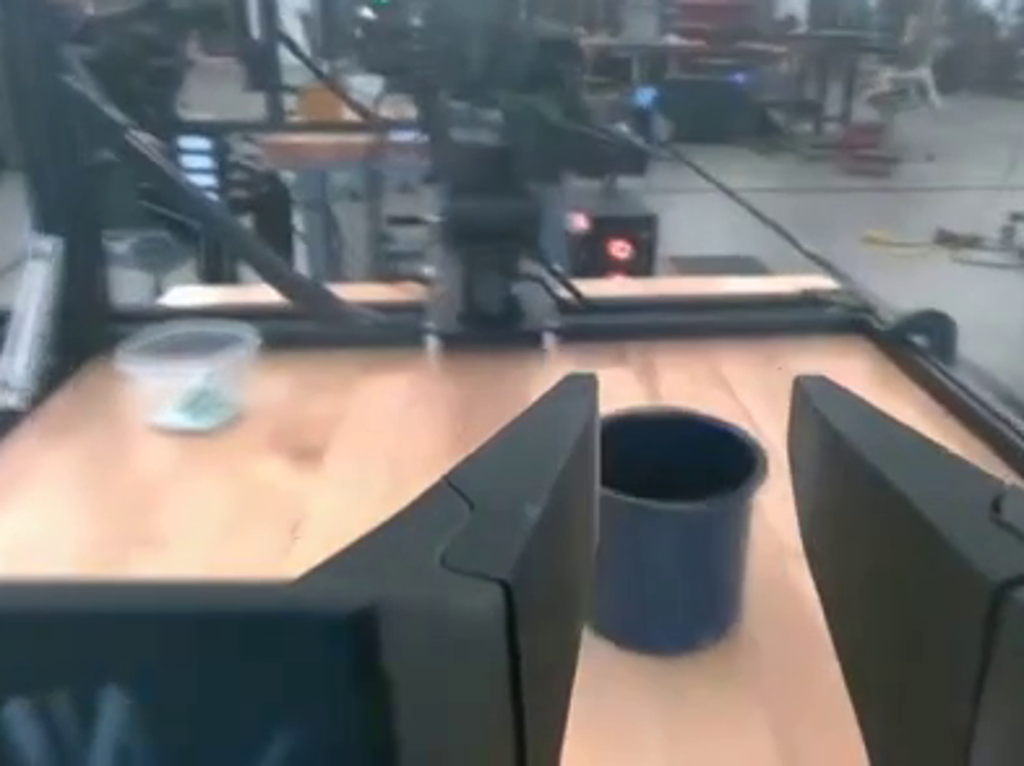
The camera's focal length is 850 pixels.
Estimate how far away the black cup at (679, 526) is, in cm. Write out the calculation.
True span ≈ 12.4 cm
Endpoints: (674, 653), (684, 413)
Span in pixels = √((684 − 674)² + (653 − 413)²) = 240 px
Depth = focal length × true span / span in pixels = 850 × 12.4 / 240 = 43.9 cm
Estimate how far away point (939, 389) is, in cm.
70.2
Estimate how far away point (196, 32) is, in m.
2.18
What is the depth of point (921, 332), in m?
0.79
